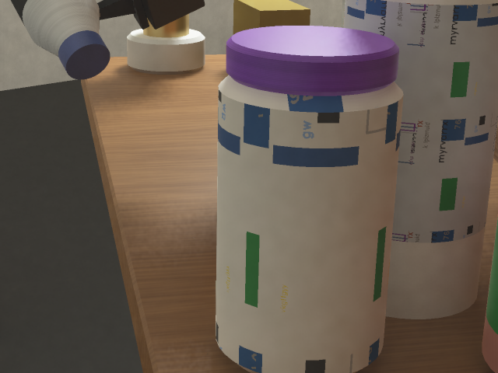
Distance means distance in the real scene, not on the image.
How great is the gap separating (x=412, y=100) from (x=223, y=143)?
0.093 meters

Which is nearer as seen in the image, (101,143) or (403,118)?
(403,118)

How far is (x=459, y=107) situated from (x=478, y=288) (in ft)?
0.372

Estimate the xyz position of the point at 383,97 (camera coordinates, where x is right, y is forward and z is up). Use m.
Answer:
(0.051, 0.352, 0.034)

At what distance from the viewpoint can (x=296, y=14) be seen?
0.886 meters

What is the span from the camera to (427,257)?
431 millimetres

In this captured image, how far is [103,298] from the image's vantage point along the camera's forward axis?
2183 mm

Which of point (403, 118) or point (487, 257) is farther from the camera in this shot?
point (487, 257)

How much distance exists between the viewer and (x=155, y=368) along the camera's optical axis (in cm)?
39.6

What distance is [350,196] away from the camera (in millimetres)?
353

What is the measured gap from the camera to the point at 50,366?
6.192ft

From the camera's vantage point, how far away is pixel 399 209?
425mm

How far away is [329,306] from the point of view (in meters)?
0.367

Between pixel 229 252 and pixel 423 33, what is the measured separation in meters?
0.126

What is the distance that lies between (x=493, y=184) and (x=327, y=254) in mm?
305

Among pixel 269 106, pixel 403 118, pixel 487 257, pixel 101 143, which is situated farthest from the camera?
pixel 101 143

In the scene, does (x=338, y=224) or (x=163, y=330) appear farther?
(x=163, y=330)

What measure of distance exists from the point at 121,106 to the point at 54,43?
219mm

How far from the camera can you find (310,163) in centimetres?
34.6

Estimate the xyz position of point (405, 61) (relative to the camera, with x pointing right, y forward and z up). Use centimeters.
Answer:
(6.9, 40.2, 5.5)

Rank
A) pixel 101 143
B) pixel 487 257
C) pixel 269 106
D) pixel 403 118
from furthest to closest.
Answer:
1. pixel 101 143
2. pixel 487 257
3. pixel 403 118
4. pixel 269 106

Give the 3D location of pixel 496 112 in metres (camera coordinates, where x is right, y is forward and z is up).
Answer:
(0.114, 0.426, 0.034)

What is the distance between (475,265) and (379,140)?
0.127m
